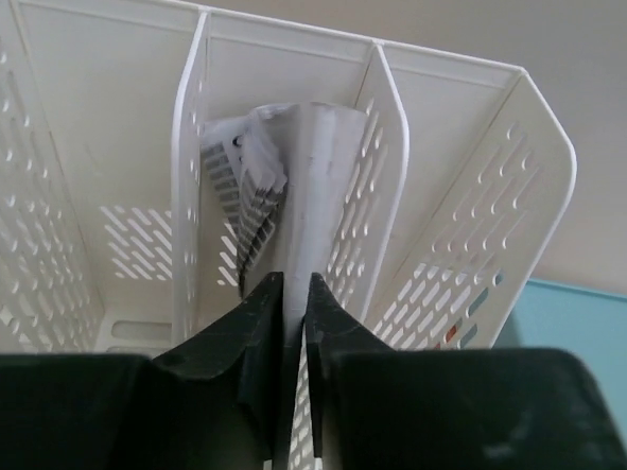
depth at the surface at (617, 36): 11 inches.
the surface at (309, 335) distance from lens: 4 inches.
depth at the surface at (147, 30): 8 inches.
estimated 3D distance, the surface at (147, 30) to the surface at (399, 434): 9 inches.
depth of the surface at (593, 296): 12 inches.
